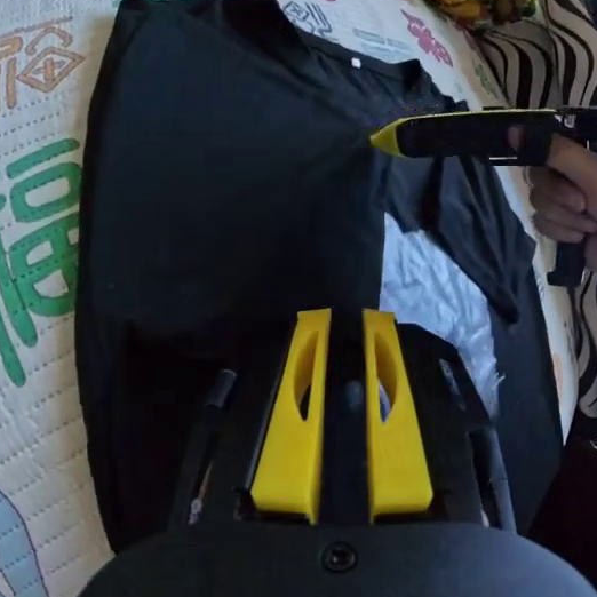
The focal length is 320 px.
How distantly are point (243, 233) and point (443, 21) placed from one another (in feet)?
2.25

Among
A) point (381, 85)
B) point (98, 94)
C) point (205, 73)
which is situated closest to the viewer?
point (98, 94)

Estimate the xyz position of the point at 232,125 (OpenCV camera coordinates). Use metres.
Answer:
(-0.038, -0.094, 0.162)

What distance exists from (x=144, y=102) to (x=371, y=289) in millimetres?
165

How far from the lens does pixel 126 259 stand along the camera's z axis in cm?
12.6

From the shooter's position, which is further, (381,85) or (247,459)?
(381,85)

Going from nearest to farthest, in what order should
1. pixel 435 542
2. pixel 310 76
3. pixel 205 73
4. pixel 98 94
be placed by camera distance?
pixel 435 542
pixel 98 94
pixel 205 73
pixel 310 76

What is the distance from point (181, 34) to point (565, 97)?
64.8 centimetres

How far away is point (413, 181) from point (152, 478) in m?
0.26

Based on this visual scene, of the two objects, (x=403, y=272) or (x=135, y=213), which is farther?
(x=403, y=272)

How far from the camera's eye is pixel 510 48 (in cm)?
48.9

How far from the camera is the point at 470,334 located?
243mm

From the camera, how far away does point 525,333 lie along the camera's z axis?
0.980 ft

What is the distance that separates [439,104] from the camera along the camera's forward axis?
11.74 inches

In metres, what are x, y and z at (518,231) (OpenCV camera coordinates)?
(0.250, -0.079, 0.308)

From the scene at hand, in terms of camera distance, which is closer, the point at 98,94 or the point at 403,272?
the point at 98,94

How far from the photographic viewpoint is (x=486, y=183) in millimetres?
296

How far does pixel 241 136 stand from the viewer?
16.4cm

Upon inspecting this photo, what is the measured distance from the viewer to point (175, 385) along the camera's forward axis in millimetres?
128

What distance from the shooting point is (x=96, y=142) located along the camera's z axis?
0.409 feet

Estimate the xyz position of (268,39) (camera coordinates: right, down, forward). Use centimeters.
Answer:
(-2.7, -17.4, 17.7)

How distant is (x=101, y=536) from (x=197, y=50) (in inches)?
9.83

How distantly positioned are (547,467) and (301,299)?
1.258 ft
